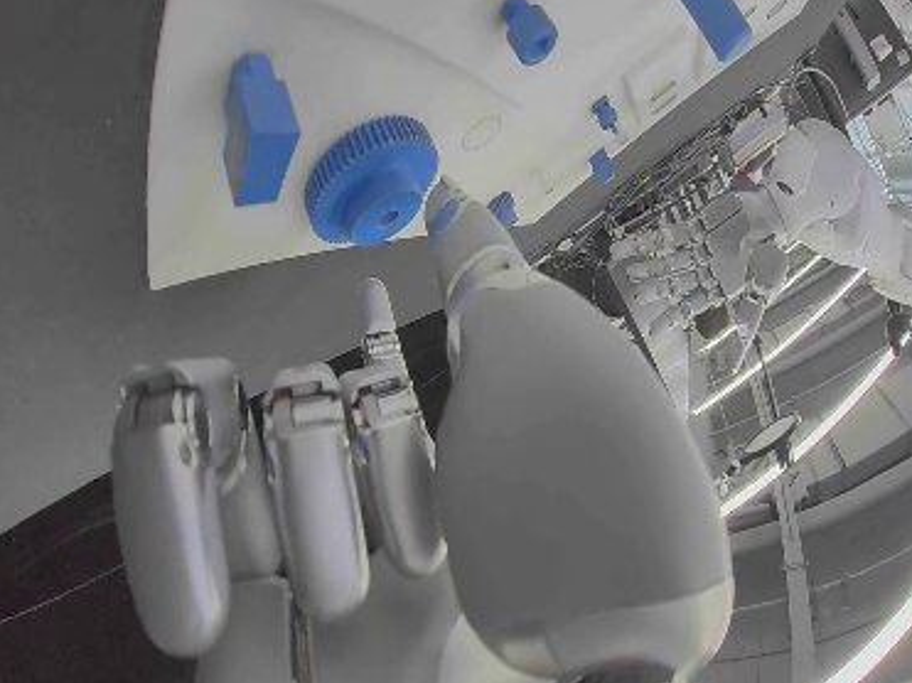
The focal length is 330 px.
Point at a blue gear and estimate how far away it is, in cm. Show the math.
Position in the image: (374, 180)
Opposite edges: (319, 235), (423, 131)
Size in the image = sqrt((423 - 319)**2 + (235 - 131)**2) = 147 px
Actual size ~ 5.7 cm
Distance = focal length * actual size / size in the image = 330 * 5.7 / 147 = 12.8 cm
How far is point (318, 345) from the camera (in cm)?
33.3
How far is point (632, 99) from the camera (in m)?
0.213
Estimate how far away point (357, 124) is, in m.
0.112
